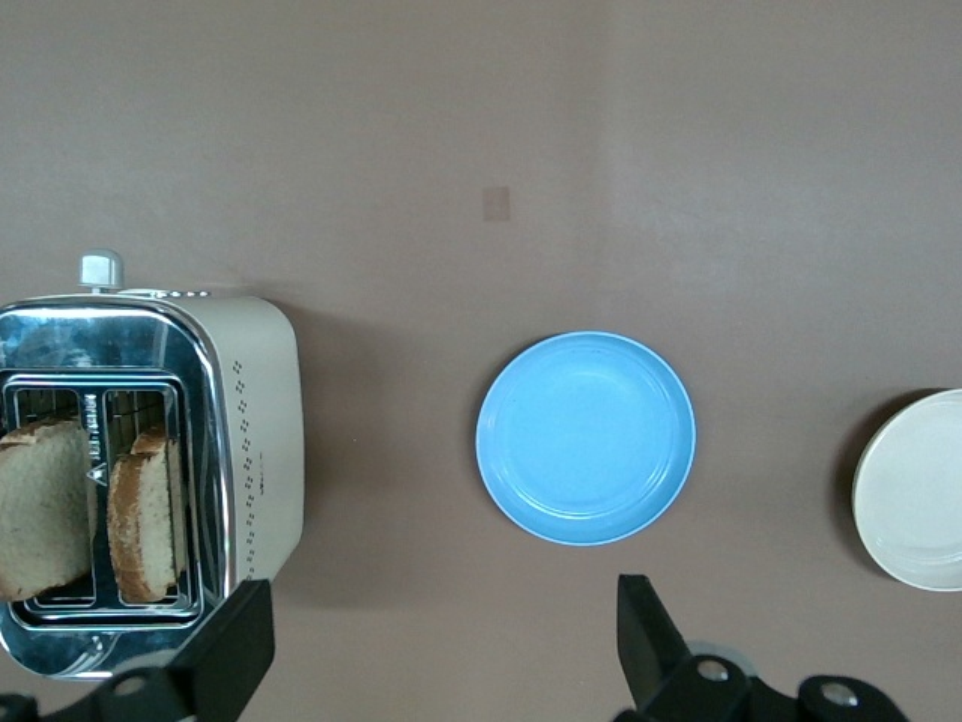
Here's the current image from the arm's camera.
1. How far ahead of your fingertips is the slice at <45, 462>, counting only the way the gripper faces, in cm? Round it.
18 centimeters.
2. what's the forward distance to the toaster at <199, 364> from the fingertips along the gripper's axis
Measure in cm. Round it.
19 centimeters.
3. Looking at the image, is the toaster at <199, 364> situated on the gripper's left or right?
Left.
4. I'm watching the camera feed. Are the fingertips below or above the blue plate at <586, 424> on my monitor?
Below.
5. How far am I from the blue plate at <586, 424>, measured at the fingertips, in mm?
391 millimeters.
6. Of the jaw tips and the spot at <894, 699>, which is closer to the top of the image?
The jaw tips.
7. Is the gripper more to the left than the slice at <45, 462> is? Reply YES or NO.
NO.
